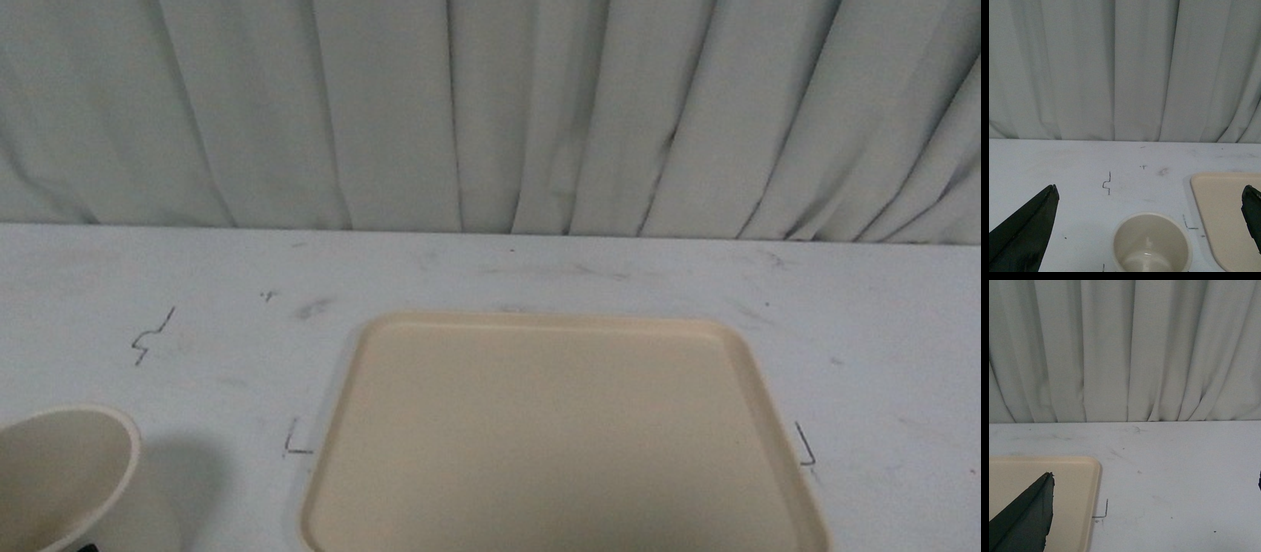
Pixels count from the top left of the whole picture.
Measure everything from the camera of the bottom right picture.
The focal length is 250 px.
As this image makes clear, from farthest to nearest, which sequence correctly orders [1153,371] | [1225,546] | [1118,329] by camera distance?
[1153,371]
[1118,329]
[1225,546]

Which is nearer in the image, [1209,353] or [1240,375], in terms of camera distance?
[1209,353]

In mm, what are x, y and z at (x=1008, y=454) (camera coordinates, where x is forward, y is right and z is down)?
(525, -243, 81)

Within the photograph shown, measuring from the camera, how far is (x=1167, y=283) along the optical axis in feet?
1.380

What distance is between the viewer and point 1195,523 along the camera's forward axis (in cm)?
37.7

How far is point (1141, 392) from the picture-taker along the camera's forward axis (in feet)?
1.834

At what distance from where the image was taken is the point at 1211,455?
20.25 inches

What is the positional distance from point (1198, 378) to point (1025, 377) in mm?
364

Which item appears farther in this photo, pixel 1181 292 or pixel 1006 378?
pixel 1006 378

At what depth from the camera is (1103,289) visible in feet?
1.438

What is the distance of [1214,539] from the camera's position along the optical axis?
356 mm

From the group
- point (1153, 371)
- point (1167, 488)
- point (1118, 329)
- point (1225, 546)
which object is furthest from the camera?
point (1153, 371)

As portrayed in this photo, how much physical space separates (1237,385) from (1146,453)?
0.829ft

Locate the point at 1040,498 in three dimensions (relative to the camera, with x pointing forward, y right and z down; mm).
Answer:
(84, -28, 28)

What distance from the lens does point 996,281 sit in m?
0.422

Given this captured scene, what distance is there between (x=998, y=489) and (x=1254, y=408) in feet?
1.876

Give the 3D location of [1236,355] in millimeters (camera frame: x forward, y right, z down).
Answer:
(514, 228, -123)

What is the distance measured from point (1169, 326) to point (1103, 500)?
0.331 m

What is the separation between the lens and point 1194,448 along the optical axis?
0.534 m

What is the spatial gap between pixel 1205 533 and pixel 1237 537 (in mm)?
43

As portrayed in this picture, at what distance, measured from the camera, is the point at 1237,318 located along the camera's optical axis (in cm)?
45.8

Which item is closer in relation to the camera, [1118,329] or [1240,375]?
[1118,329]

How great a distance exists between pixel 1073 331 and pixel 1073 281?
0.084 meters
